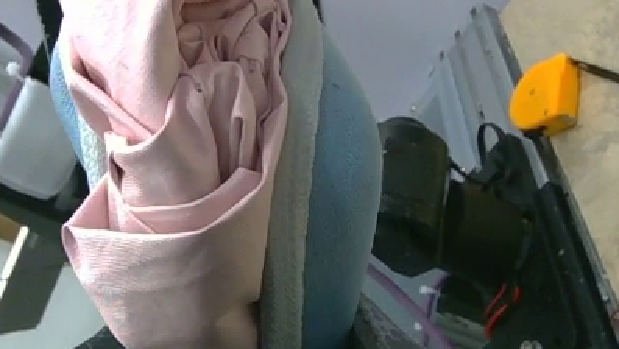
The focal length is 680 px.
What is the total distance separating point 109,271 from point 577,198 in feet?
1.415

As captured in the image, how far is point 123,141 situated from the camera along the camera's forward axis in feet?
0.283

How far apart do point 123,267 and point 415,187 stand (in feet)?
1.151

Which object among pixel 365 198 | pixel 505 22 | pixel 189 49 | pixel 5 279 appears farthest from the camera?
pixel 5 279

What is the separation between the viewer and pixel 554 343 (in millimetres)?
426

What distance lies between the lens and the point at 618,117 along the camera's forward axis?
45.8 centimetres

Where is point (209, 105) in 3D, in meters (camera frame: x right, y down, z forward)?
(-0.013, -0.009, 0.087)

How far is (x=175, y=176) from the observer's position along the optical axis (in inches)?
3.36

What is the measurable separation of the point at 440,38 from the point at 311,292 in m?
0.647

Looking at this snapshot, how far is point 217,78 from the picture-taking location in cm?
8.7

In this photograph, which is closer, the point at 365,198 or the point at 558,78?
the point at 365,198

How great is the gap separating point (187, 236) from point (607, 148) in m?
0.427

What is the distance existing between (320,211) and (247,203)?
0.049 feet

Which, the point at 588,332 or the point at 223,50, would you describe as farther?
the point at 588,332

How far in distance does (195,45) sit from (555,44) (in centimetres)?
52.4

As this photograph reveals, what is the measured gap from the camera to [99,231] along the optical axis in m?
0.090

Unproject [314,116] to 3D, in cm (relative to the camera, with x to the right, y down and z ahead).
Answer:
(0.0, -0.8, 9.7)

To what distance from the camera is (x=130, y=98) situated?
0.274 feet

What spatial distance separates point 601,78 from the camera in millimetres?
487

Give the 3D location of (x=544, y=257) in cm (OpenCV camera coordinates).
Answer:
(15.3, 5.4, 45.7)

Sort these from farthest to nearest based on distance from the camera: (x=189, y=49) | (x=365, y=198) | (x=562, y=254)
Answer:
(x=562, y=254)
(x=365, y=198)
(x=189, y=49)

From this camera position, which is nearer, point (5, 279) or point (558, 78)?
point (558, 78)

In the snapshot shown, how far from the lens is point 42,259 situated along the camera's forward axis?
4.240 feet
